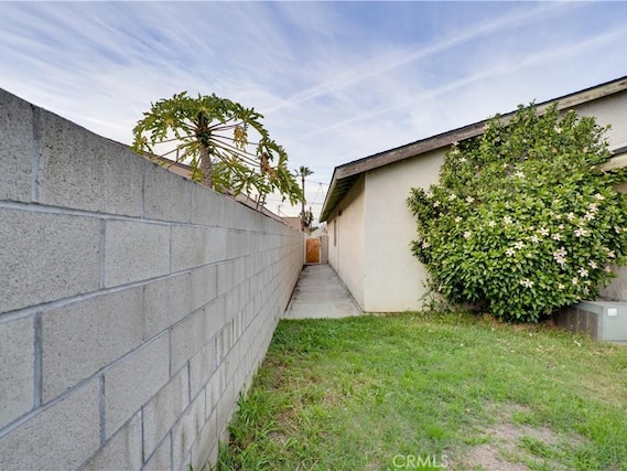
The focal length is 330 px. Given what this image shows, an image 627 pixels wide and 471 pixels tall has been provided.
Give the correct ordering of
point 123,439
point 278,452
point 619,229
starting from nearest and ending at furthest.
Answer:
point 123,439
point 278,452
point 619,229

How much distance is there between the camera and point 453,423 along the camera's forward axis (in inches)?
102

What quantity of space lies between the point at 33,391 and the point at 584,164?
6810 mm

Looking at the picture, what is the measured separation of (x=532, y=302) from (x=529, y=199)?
5.34ft

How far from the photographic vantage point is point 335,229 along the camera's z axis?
48.3 feet

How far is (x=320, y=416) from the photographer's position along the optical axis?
263 cm

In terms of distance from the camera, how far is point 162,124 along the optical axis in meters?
3.04

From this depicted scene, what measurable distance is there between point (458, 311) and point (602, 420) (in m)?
3.81

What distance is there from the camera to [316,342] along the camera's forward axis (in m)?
4.51

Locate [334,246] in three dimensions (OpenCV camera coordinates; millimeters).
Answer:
(956, 502, 15232)

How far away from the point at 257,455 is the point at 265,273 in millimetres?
2280

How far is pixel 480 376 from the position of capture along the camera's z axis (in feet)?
11.5

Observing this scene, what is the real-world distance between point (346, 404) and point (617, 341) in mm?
4564

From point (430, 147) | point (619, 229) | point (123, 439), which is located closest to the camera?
point (123, 439)

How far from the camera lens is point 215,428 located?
2.09 m

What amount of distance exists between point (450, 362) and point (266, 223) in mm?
2780

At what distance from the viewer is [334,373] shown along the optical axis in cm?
348

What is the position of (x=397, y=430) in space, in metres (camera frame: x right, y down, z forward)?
(0.62, 1.44, 2.46)

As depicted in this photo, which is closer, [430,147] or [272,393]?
[272,393]

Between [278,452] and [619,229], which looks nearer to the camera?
[278,452]

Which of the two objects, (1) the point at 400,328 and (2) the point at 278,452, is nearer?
(2) the point at 278,452

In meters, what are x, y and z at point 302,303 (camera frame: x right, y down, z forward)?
(-0.25, 1.53, 7.51)

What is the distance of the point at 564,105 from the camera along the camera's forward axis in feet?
21.0
